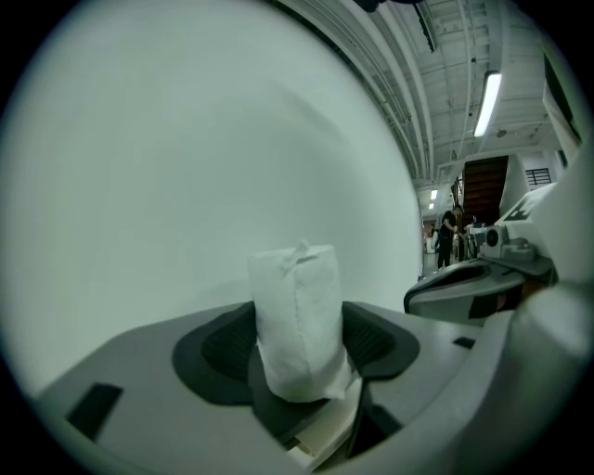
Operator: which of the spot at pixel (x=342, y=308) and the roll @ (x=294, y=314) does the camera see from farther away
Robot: My answer is the spot at pixel (x=342, y=308).
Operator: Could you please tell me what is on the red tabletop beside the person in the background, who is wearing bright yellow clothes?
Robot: The person's clothes are dark, not yellow.
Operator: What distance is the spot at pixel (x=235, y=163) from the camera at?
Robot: Estimated at 12.2 cm.
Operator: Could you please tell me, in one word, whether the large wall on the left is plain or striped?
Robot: Plain
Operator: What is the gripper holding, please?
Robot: A white, soft-looking wrapped bundle
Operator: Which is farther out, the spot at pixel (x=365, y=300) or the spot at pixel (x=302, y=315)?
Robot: The spot at pixel (x=365, y=300) is the more distant one.
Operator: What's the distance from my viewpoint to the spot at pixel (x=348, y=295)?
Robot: The depth is 24.4 cm.
